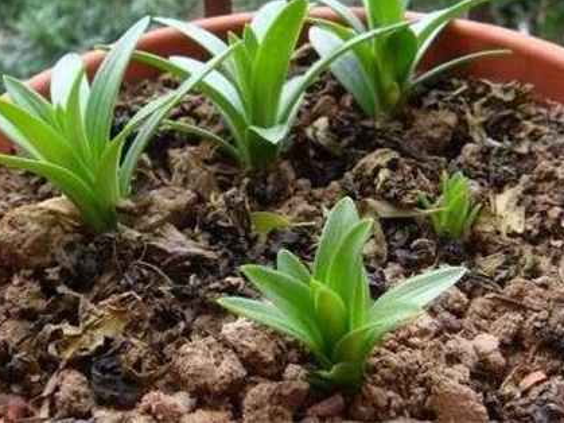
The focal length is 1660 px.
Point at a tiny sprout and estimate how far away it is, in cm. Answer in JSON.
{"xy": [337, 301], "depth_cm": 54.9}
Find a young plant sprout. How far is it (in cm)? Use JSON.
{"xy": [256, 78], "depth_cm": 65.3}
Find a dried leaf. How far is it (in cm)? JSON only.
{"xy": [94, 326], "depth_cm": 59.1}
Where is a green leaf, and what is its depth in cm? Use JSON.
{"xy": [62, 183], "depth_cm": 61.3}
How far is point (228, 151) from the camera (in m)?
0.685
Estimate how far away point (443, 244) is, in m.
0.631
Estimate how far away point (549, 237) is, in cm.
64.3
